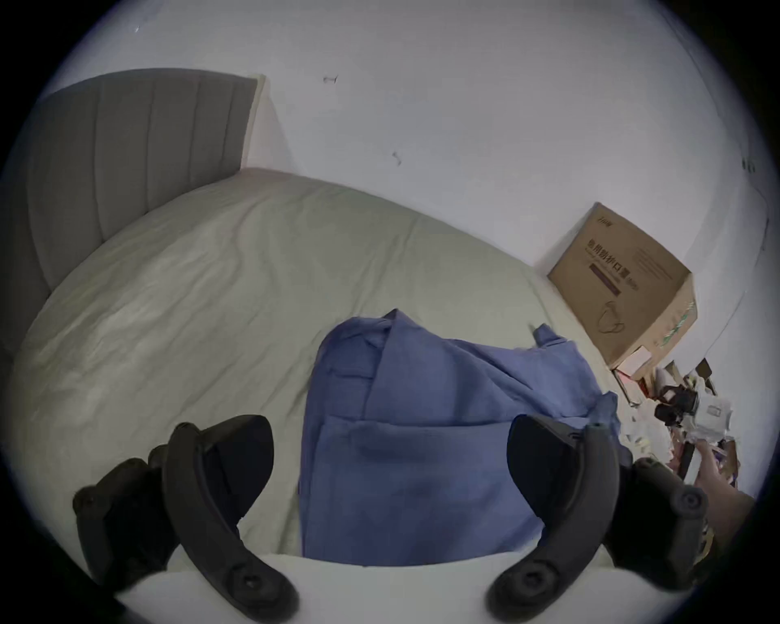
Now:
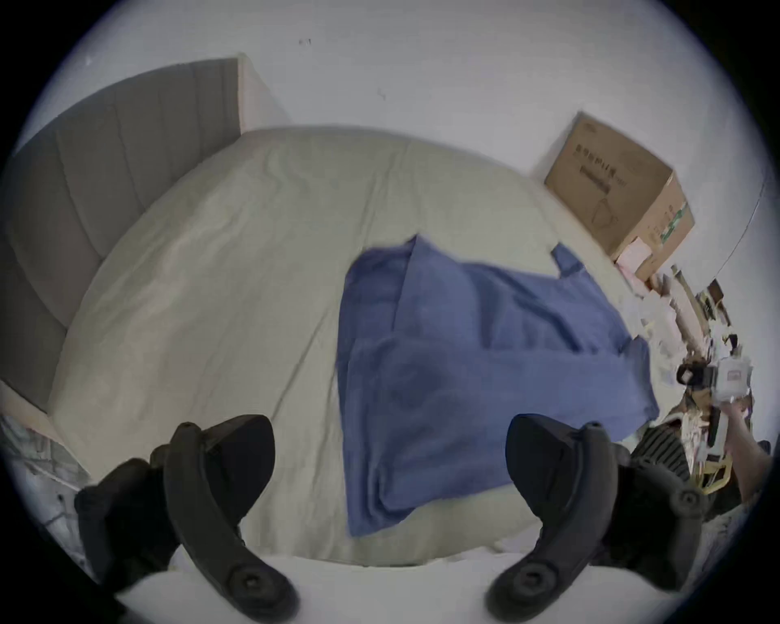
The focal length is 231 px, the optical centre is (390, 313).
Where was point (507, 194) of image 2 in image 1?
[516, 301]
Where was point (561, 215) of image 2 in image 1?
[566, 322]
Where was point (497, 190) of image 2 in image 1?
[506, 297]
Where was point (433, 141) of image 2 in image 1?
[441, 221]
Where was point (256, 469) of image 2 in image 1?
on the gripper
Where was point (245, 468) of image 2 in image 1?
on the gripper
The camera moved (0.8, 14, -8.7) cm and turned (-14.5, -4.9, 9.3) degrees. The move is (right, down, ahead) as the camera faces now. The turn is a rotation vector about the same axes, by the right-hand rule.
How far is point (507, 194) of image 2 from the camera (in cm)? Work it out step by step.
Same point in image 1: (516, 301)
Lens distortion: too large to triangulate
Estimated depth ~ 60.0 cm
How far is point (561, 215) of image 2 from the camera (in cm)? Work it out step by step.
Same point in image 1: (566, 322)
Lens distortion: too large to triangulate
Estimated depth ~ 67.5 cm
